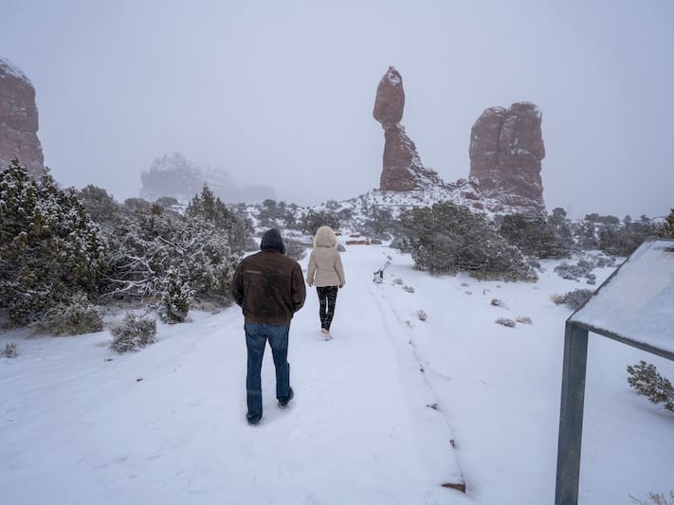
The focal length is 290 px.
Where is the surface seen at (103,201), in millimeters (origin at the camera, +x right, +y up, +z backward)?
(-12990, 2857, -15778)

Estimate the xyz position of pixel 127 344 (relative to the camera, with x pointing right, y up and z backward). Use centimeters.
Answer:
(-377, -166, -511)

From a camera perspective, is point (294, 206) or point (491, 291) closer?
point (491, 291)

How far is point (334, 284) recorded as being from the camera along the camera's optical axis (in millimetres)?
4832

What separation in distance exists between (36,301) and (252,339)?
5601mm

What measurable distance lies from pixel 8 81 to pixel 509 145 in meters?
80.2

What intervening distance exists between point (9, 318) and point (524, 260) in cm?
1613

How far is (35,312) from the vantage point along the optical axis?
559cm

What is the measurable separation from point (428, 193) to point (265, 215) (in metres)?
28.8

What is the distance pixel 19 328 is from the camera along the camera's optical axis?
559 centimetres

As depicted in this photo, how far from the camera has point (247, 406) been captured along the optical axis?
117 inches

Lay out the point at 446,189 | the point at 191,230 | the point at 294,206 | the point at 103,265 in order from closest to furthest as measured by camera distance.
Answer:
the point at 103,265
the point at 191,230
the point at 294,206
the point at 446,189

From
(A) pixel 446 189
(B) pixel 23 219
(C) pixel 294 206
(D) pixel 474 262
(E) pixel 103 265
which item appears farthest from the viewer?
(A) pixel 446 189

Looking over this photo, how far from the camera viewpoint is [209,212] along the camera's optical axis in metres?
13.6

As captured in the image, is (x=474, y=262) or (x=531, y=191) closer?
(x=474, y=262)

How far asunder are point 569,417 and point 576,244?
2196 centimetres

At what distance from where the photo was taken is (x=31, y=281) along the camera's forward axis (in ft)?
17.4

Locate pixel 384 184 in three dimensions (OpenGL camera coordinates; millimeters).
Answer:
(8536, 12288, -51317)

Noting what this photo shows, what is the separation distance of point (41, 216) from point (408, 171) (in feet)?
162

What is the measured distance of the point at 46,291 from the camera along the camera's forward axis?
18.3 feet

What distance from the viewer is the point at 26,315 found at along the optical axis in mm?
5545

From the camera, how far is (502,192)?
51677 millimetres

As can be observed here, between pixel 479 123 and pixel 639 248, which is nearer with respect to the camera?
pixel 639 248
